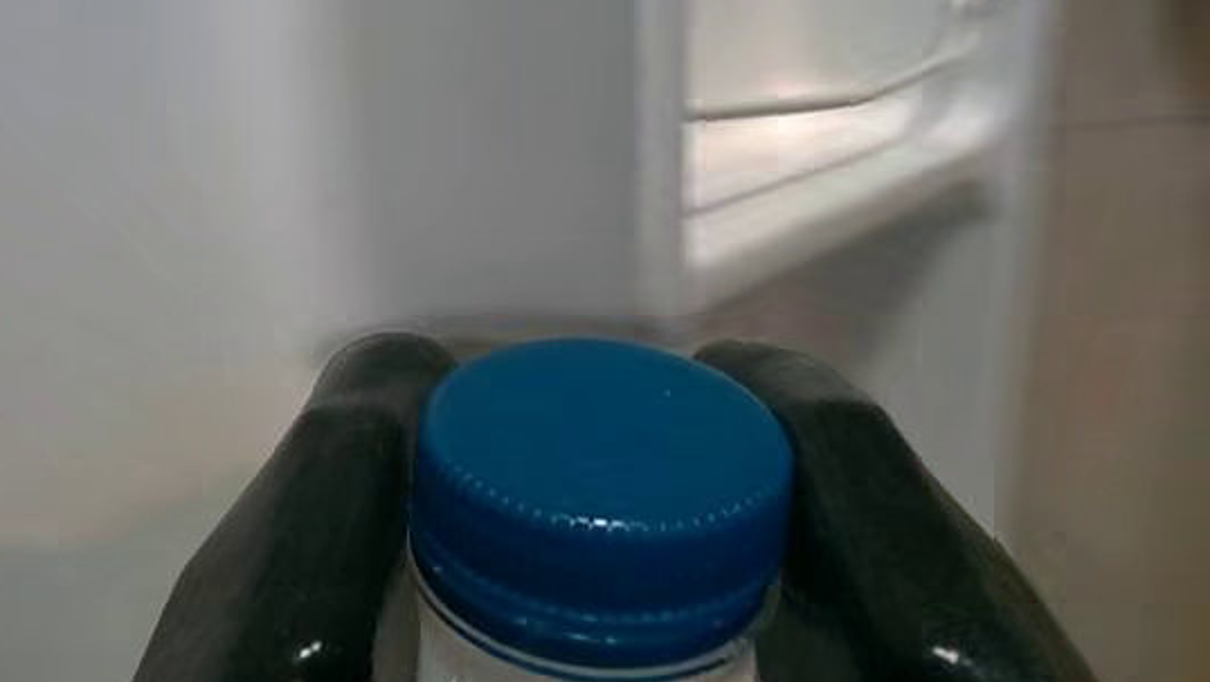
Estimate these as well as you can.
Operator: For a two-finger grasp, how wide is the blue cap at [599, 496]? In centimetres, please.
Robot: 2.7cm
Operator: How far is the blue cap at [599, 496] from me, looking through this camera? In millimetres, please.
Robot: Roughly 64mm from the viewpoint.
